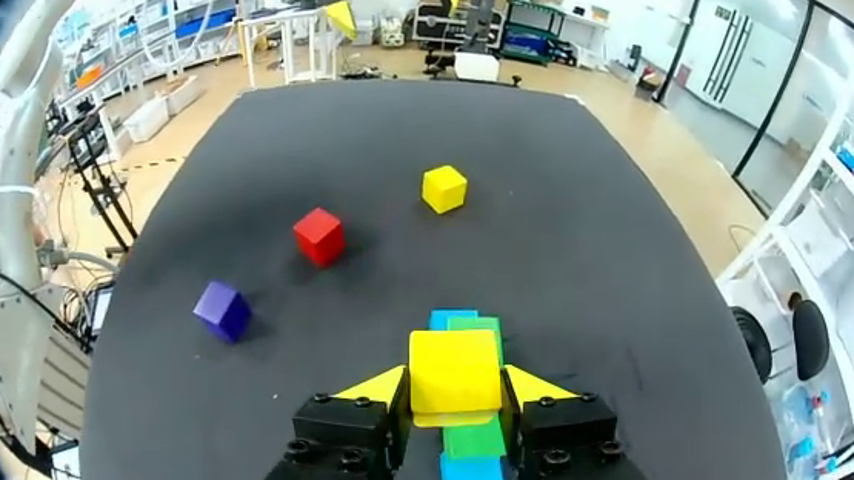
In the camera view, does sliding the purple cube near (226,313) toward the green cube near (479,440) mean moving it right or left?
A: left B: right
B

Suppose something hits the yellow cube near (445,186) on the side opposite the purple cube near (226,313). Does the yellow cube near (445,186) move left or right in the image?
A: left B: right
A

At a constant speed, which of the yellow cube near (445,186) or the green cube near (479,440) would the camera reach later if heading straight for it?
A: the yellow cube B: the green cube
A

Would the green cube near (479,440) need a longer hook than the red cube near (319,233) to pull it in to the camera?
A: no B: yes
A

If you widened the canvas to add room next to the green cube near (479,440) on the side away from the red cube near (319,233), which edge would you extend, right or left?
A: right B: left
A

